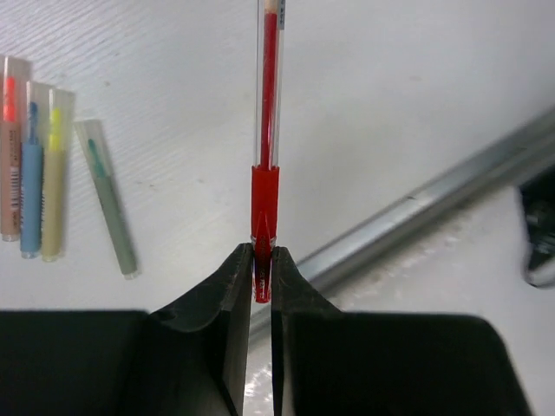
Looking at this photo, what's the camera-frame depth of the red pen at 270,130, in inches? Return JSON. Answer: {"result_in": 4.8}
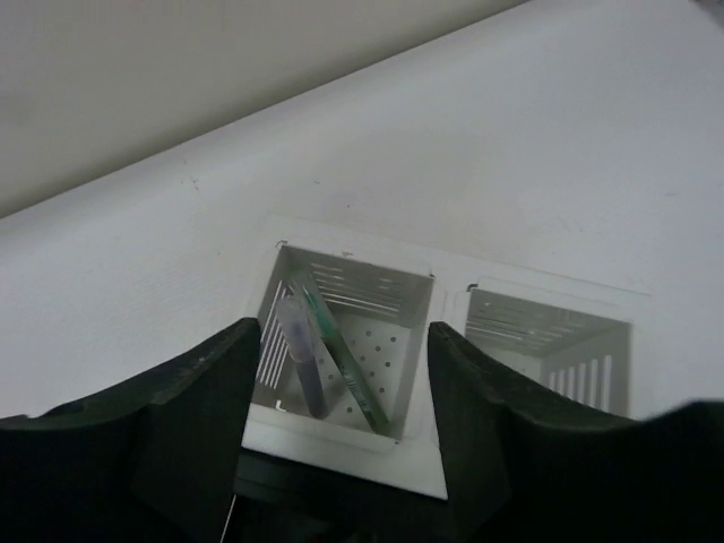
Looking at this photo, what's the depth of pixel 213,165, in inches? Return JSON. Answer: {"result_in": 14.8}
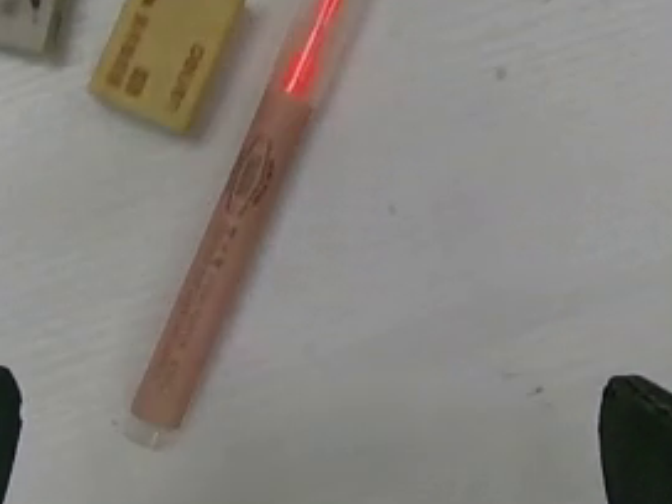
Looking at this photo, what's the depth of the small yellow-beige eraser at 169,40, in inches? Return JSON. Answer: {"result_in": 7.7}
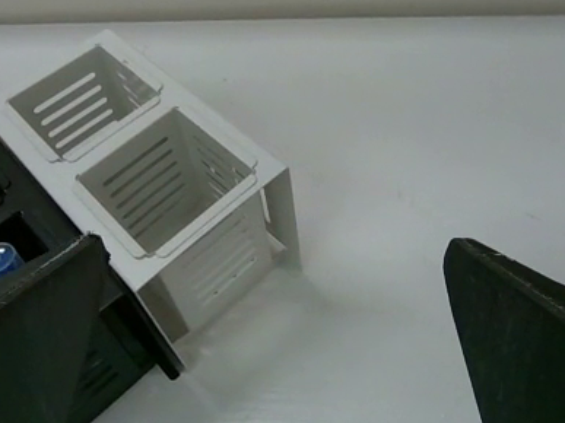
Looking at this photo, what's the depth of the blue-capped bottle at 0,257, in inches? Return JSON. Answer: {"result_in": 10.6}
